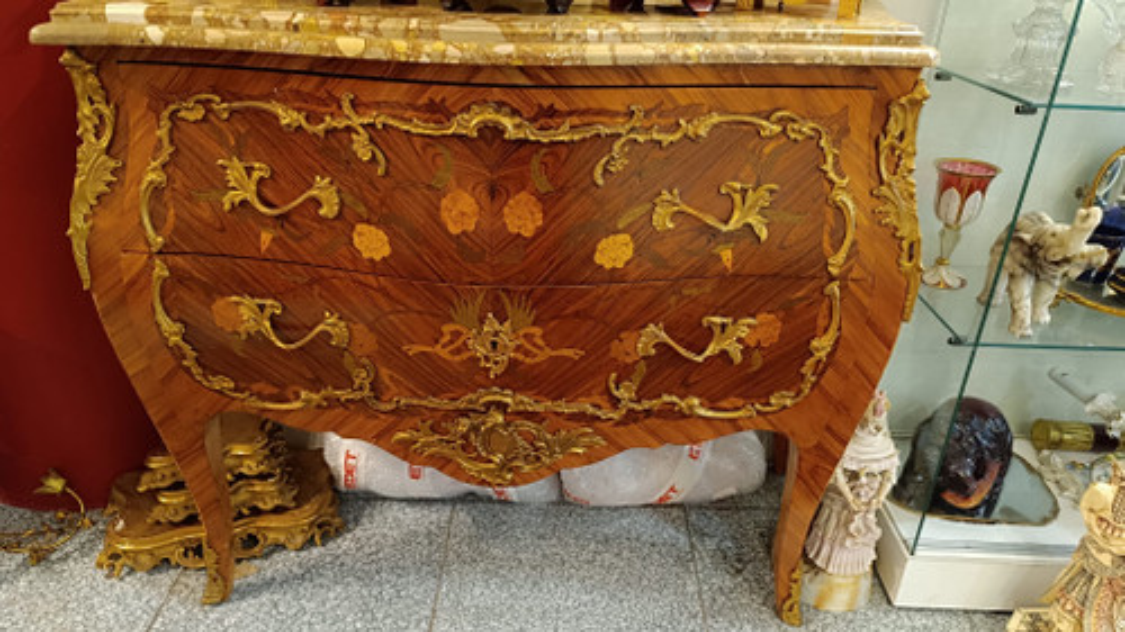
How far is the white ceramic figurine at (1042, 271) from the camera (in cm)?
126.5
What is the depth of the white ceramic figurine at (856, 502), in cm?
139.9
